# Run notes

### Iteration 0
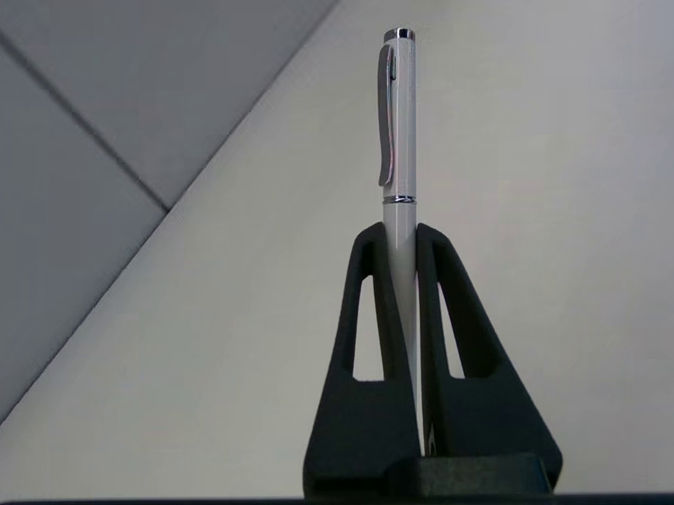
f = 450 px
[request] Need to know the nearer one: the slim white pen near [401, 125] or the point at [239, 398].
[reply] the slim white pen near [401, 125]

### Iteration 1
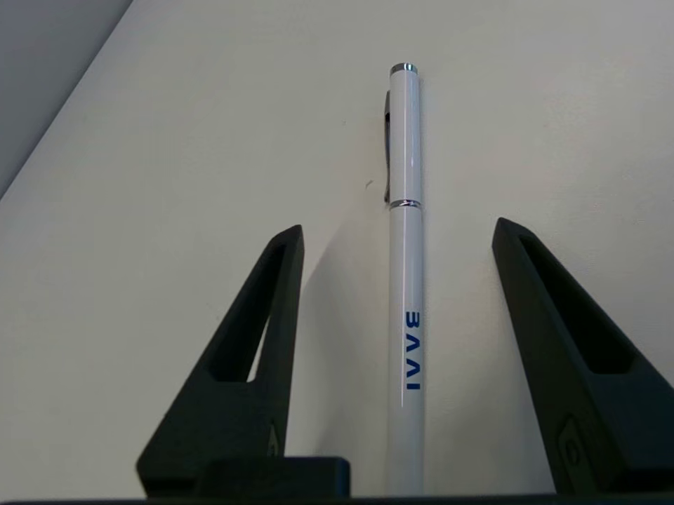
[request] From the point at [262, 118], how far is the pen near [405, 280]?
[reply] 0.077 metres
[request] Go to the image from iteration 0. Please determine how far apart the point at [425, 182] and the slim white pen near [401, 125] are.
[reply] 0.221 metres
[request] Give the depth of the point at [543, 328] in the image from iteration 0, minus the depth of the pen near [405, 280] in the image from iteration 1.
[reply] 0.146 metres
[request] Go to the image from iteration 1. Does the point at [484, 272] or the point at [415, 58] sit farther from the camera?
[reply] the point at [415, 58]
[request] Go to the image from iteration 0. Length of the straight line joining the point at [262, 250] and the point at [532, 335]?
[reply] 0.200 metres
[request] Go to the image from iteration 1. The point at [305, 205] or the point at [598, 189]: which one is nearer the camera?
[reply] the point at [598, 189]
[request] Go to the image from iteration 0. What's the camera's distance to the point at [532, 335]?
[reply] 0.267 metres
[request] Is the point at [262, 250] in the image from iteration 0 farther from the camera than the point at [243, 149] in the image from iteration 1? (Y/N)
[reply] Y
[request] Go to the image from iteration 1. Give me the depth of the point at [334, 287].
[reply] 0.131 metres
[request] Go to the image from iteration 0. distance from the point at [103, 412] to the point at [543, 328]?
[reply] 0.292 metres
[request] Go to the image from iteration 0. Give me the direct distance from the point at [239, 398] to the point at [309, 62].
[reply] 0.324 metres
